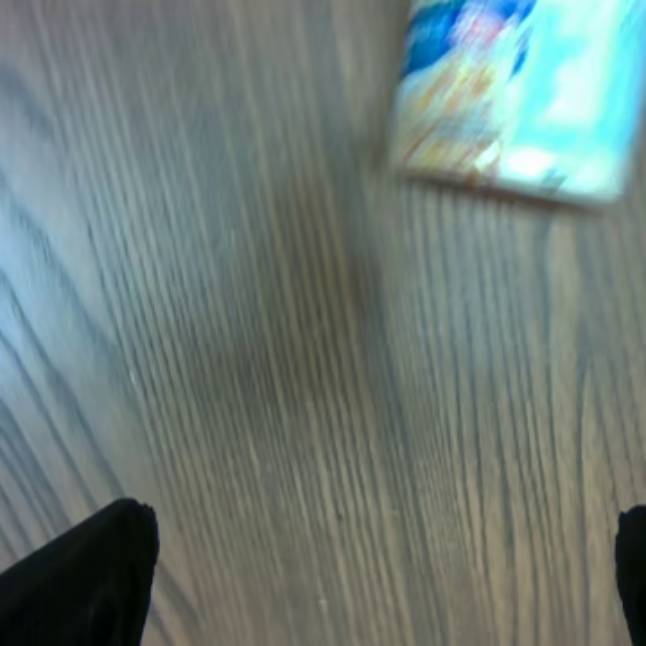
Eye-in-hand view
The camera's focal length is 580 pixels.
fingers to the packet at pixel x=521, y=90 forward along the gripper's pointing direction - 7.6 centimeters
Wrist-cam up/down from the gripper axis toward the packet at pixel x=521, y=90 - up
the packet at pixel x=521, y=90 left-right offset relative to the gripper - 2.9 centimeters right
